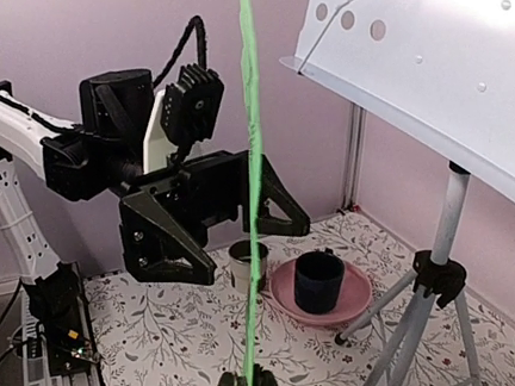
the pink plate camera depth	73 cm
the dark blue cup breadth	8 cm
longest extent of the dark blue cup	12 cm
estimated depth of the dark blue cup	74 cm
